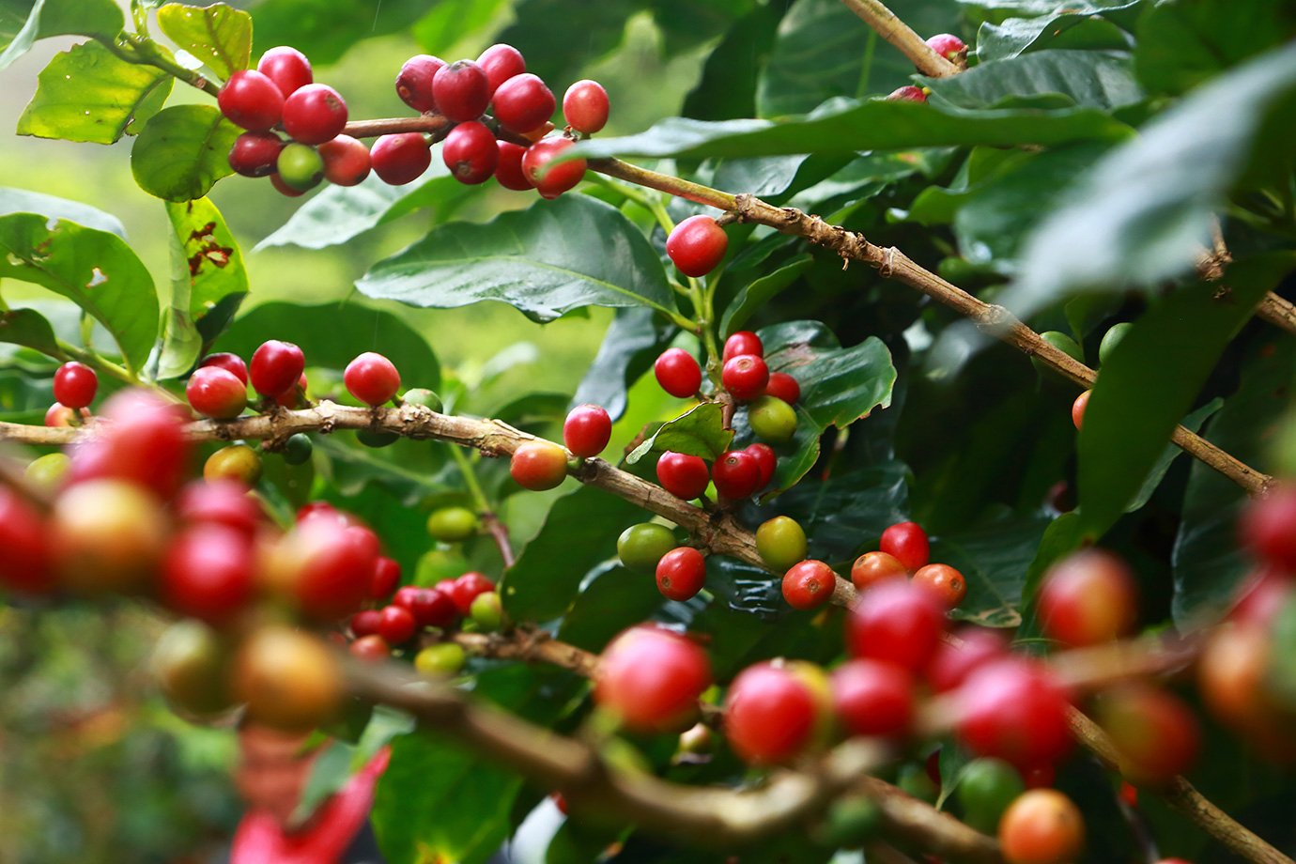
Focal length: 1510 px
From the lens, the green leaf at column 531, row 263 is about 41.1 cm away.
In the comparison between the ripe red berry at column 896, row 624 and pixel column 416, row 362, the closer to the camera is the ripe red berry at column 896, row 624.
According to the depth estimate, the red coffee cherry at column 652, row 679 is 19.5 cm from the camera.
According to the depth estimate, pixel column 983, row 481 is 44.6 cm from the camera.
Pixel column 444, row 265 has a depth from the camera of 41.3 cm.
